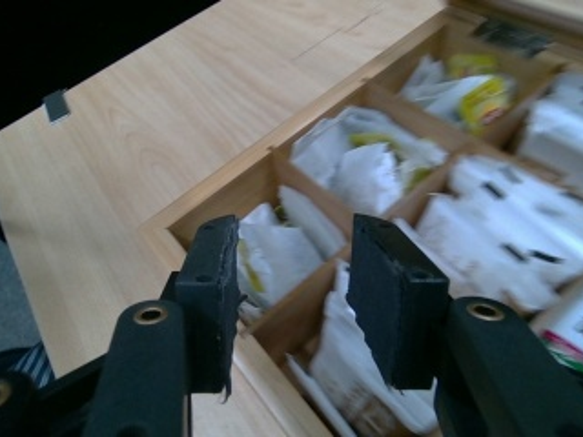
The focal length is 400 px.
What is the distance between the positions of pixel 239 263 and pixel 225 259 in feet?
0.385

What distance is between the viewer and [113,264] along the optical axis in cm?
27.1

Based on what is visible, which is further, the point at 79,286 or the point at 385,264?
the point at 79,286

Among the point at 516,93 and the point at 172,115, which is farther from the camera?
the point at 172,115

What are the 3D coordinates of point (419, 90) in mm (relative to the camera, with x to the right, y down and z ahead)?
(75, -76, 239)

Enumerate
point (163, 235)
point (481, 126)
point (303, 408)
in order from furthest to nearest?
point (481, 126) → point (163, 235) → point (303, 408)

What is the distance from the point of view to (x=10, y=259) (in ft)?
3.565

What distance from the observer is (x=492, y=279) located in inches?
6.52

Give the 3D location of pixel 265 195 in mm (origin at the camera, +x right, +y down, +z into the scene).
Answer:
(-15, -13, 222)

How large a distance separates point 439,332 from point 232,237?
0.161 ft

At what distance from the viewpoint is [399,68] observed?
235 millimetres

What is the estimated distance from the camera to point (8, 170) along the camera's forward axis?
1.120 ft

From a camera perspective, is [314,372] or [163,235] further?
[163,235]

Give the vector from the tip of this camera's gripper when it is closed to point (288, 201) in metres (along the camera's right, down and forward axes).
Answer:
(-0.002, -0.018, 0.101)

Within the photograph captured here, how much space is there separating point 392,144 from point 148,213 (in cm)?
18.5

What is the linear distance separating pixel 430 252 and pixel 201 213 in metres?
0.111

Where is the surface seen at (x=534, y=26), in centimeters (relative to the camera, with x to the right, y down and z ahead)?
(12.8, -10.2, 21.8)

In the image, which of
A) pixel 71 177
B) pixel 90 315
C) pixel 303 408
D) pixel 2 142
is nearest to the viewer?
pixel 303 408

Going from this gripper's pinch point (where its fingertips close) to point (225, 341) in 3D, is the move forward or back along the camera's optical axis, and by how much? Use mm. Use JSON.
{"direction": "back", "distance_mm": 37}

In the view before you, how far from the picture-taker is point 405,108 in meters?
0.213

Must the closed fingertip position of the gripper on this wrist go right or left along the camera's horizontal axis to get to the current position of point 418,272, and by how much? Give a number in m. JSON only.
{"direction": "right", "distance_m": 0.023}

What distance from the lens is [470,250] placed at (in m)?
0.174

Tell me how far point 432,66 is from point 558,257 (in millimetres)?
137

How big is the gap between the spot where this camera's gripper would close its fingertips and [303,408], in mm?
63

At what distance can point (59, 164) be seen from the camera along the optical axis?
33.5 centimetres

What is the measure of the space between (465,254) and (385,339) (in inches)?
4.30

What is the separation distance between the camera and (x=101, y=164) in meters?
0.328
